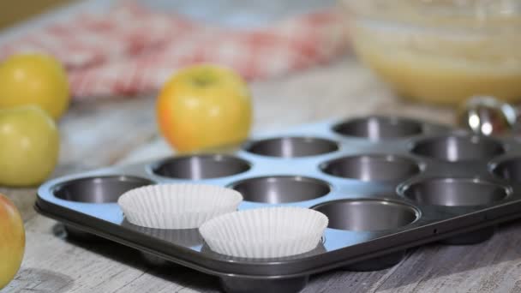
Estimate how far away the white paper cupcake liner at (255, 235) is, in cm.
87.4
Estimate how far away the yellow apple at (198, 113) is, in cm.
117.0
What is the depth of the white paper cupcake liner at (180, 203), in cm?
93.5
